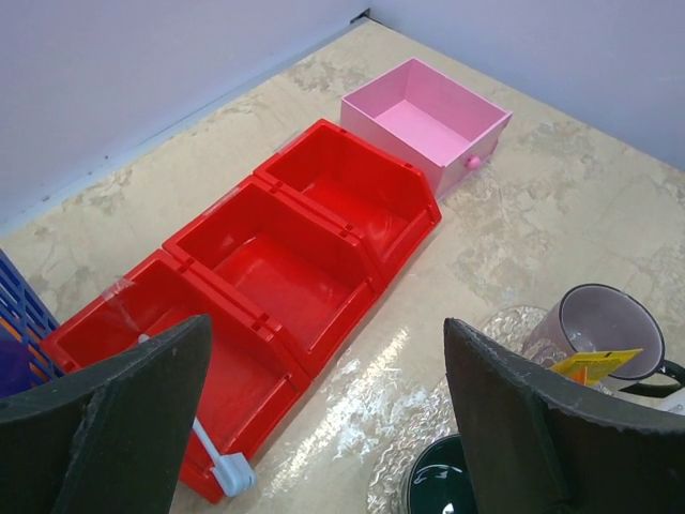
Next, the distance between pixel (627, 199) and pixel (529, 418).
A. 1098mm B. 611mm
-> B
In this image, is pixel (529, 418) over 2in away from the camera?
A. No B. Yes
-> B
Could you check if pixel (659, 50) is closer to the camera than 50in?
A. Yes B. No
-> A
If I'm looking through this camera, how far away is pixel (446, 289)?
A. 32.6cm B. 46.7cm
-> B
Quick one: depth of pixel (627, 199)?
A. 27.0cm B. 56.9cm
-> B
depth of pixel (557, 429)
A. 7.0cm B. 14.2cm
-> A
